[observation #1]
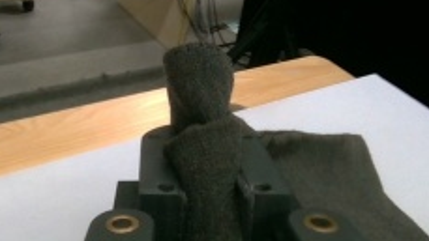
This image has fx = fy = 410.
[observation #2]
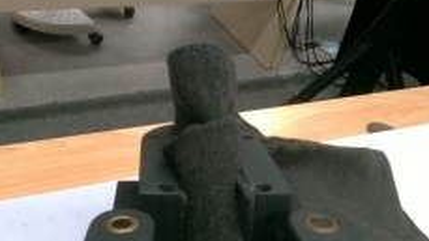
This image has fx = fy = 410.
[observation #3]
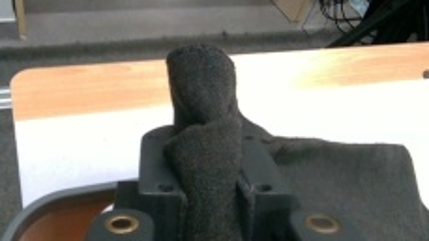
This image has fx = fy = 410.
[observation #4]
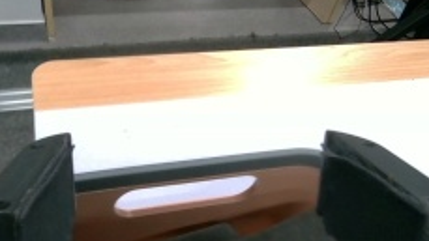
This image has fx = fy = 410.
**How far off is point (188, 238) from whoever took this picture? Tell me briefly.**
267 mm.

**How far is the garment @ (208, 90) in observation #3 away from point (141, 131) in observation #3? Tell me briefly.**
Roughly 269 mm.

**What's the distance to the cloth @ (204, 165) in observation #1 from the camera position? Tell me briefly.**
It's about 91 mm away.

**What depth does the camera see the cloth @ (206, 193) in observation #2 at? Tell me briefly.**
Somewhere near 86 mm.

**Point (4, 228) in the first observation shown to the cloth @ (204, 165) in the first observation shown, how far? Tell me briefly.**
Best guess: 279 mm.

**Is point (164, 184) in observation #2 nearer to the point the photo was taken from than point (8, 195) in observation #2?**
Yes

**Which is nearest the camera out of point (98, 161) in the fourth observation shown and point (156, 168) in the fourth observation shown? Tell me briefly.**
Pretty sure it's point (156, 168) in the fourth observation shown.

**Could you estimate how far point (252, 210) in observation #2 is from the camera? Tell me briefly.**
81 mm, roughly.

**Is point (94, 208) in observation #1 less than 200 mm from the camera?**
No

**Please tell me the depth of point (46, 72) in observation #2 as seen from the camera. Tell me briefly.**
It's about 1527 mm away.

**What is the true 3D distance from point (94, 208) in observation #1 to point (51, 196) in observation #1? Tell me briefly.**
About 39 mm apart.

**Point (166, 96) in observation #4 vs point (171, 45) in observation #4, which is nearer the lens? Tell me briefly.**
point (166, 96) in observation #4

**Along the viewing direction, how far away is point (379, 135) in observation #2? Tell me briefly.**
Approximately 547 mm.

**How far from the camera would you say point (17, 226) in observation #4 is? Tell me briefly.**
Its depth is about 61 mm.

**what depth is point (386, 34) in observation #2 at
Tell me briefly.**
It's 1530 mm away.

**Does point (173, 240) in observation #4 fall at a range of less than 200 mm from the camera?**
No

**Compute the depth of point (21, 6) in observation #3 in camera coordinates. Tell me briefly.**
Around 1282 mm.

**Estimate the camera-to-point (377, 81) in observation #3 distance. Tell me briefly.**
Roughly 558 mm from the viewpoint.

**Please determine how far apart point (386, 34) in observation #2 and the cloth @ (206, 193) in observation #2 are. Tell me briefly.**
Best guess: 1593 mm.

